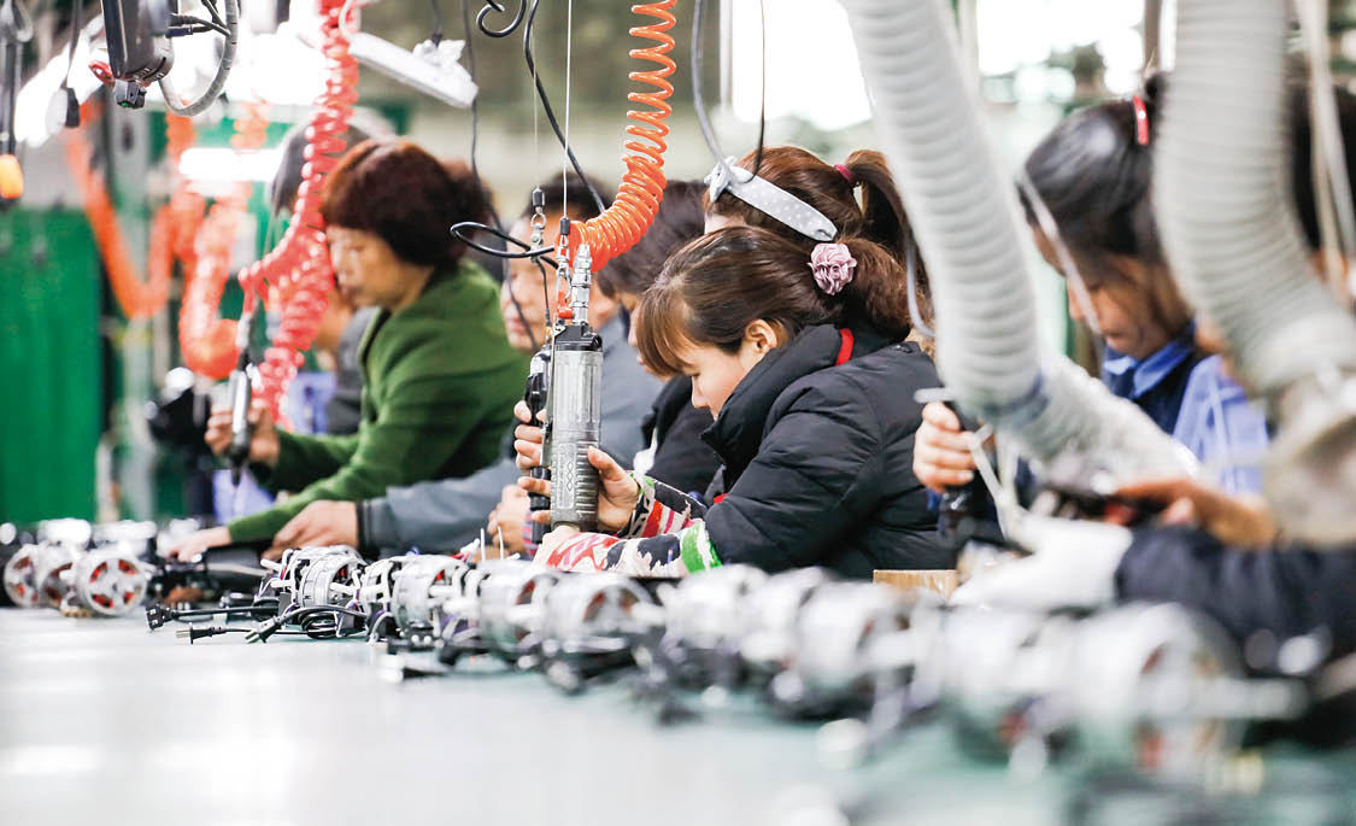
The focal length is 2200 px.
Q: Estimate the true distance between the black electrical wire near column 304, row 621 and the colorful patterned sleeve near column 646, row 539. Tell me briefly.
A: Around 0.46 m, point to point.
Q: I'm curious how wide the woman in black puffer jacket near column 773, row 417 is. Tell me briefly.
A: About 0.48 m, judging by the image.
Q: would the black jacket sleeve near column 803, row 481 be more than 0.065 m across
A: yes
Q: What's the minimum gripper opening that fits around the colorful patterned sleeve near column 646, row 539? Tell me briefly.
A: I'd say 0.13 m.
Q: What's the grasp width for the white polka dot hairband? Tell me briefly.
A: Close to 0.04 m.
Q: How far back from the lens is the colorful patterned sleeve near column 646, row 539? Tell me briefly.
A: I'd estimate 2.70 m.
